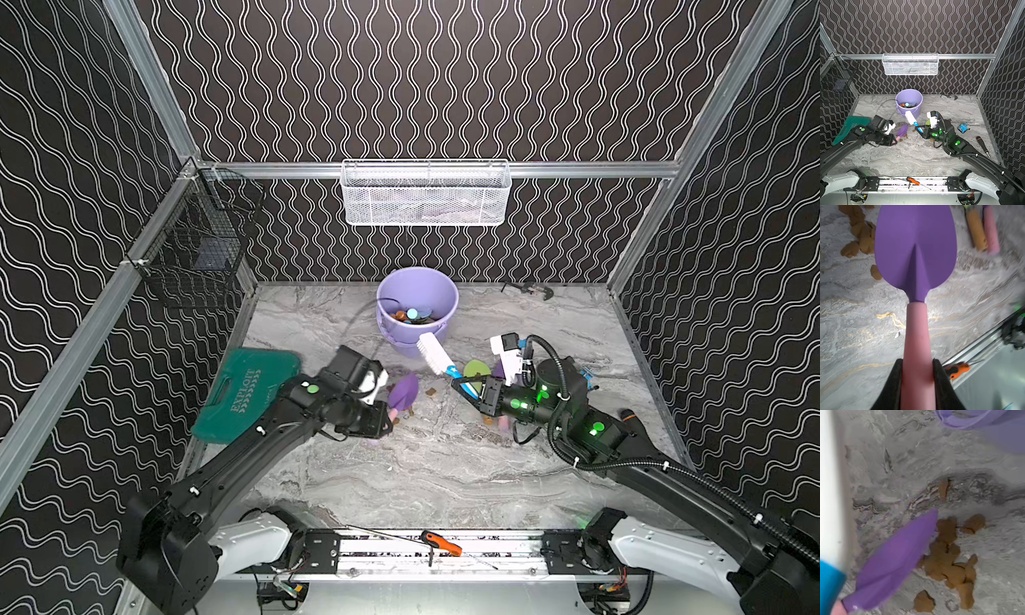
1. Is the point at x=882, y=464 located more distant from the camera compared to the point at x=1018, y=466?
yes
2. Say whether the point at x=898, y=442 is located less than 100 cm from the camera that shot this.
yes
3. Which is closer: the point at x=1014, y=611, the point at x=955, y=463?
the point at x=1014, y=611
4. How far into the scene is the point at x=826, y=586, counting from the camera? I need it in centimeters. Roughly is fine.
about 9 cm
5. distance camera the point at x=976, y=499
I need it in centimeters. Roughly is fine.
about 39 cm
